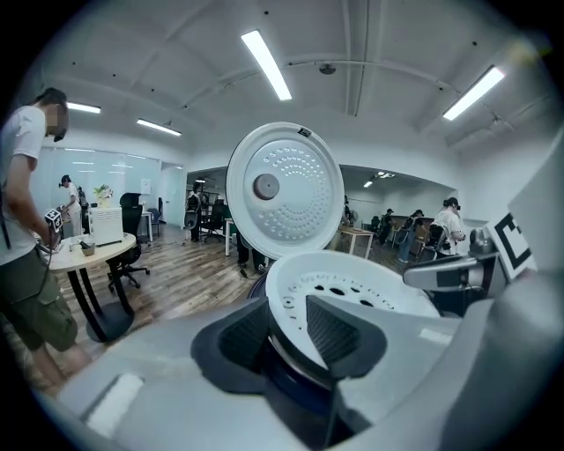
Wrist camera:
(1) The spot at (323, 255) vs the spot at (217, 247): is the first one nearer the camera?
Solution: yes
(2) Estimate how far from the lens the spot at (195, 267) is. (Unit: feet) A rough figure will do.
Solution: 6
(3) Of the spot at (322, 129) and the spot at (247, 175), which is a longer way from the camera?
Solution: spot at (322, 129)
(4) What distance separates the spot at (181, 200) from the camera, in feet? A rough figure will do.
Solution: 13
(5) In this image, is the spot at (386, 173) over 5 ft away from the camera?
Solution: yes
